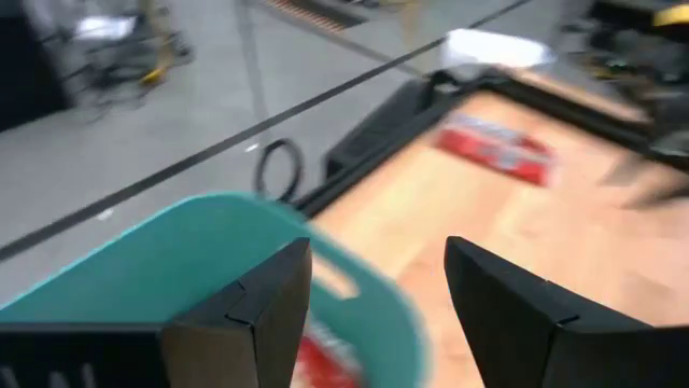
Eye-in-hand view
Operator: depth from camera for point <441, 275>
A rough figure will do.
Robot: 36 cm.
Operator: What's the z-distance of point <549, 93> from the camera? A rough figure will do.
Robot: Maybe 66 cm.
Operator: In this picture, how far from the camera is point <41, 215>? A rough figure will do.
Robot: Its depth is about 143 cm.
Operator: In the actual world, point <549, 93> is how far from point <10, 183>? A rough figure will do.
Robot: Best guess: 210 cm.
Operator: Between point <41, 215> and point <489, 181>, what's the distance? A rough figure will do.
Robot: roughly 176 cm
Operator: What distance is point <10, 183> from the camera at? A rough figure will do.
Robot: It's 154 cm away.
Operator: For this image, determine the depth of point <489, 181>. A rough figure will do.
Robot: 48 cm.
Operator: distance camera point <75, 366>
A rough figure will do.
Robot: About 4 cm.
